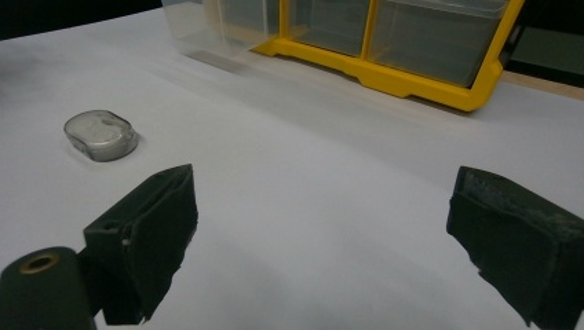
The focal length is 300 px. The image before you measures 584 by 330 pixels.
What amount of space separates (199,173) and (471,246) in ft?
0.643

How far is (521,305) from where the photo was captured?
0.221ft

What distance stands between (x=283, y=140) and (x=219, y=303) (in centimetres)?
14.9

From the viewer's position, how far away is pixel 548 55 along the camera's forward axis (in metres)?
0.642

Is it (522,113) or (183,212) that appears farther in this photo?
(522,113)

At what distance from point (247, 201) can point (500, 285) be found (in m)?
0.163

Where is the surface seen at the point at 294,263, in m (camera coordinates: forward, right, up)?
(0.176, 0.002, -0.058)

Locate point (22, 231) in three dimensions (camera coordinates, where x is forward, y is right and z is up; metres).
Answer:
(0.192, -0.174, -0.043)

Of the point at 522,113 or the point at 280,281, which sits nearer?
the point at 280,281

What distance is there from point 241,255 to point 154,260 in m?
0.116

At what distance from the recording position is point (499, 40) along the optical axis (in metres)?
0.258

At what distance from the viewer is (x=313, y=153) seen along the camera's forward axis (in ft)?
0.835

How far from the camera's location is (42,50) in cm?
43.9

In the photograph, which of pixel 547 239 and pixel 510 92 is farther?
pixel 510 92

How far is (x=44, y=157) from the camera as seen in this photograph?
25.0 centimetres

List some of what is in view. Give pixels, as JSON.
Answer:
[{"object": "small rounded clear case", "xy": [102, 136]}]

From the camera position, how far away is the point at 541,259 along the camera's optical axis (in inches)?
2.44

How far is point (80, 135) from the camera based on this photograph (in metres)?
0.245
